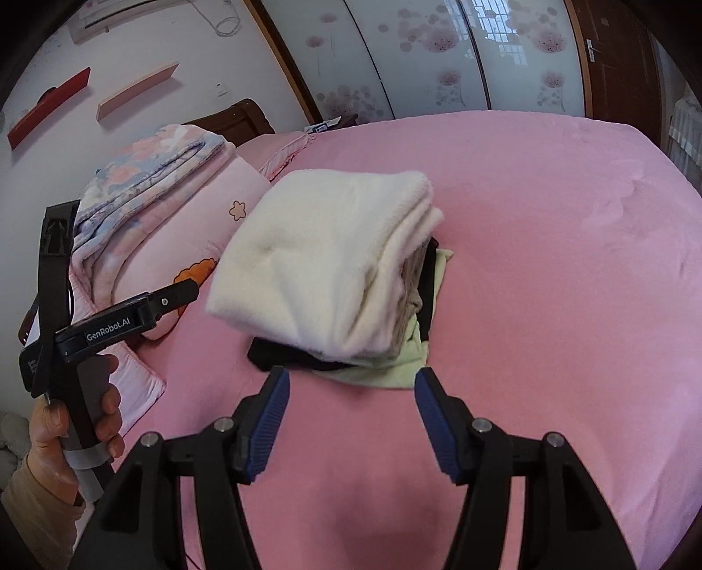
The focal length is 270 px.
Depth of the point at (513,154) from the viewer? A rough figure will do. 539 mm
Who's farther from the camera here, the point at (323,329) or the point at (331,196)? The point at (331,196)
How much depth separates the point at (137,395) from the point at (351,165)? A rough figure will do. 385 mm
